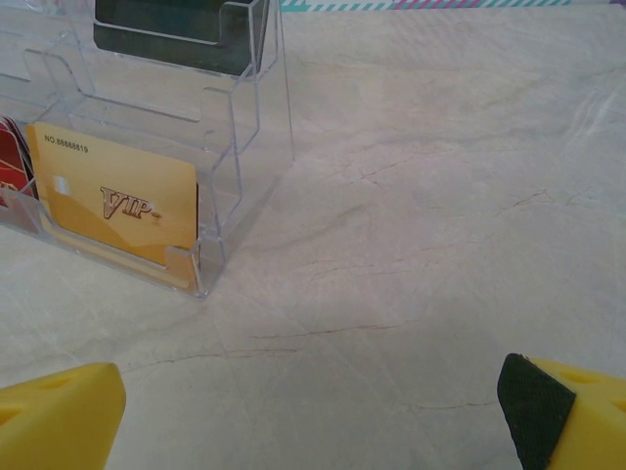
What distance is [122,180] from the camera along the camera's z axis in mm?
160

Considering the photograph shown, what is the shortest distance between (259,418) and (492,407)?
0.09 metres

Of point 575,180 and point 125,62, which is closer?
point 575,180

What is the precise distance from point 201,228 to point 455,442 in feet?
0.47

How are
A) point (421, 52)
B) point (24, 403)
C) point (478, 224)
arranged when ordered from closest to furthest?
1. point (24, 403)
2. point (478, 224)
3. point (421, 52)

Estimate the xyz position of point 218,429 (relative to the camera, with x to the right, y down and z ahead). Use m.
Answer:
(-0.034, 0.072, 0.143)

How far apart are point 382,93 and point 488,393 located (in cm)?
20.4

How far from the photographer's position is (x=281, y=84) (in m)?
0.28

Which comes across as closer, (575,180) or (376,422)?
(376,422)

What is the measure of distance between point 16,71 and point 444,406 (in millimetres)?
387

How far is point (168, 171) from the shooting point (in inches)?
5.91

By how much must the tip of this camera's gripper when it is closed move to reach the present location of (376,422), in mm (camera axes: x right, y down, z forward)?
(24, 34, 49)

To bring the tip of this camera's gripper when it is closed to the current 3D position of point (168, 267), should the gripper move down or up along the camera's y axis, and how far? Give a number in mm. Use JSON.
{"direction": "up", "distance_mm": 21}

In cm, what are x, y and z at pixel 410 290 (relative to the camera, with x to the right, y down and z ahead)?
(4.6, 2.5, 17.5)

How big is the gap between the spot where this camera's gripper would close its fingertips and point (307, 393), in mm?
62

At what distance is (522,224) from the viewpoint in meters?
0.20

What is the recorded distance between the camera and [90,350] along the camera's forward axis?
163mm

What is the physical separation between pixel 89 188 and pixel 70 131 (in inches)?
0.97

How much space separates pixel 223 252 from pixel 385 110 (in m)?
0.15

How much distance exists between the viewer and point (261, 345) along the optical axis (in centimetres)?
16.2

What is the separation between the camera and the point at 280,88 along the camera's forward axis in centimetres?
27.9

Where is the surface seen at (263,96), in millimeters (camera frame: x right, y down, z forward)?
(-32, -100, 274)

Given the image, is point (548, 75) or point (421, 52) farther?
point (421, 52)

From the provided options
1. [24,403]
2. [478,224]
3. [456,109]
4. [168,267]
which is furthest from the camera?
[456,109]

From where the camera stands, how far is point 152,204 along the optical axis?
6.27 inches

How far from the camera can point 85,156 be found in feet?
0.53

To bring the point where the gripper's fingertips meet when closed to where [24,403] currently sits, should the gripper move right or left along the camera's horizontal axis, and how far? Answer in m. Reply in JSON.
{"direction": "left", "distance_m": 0.053}
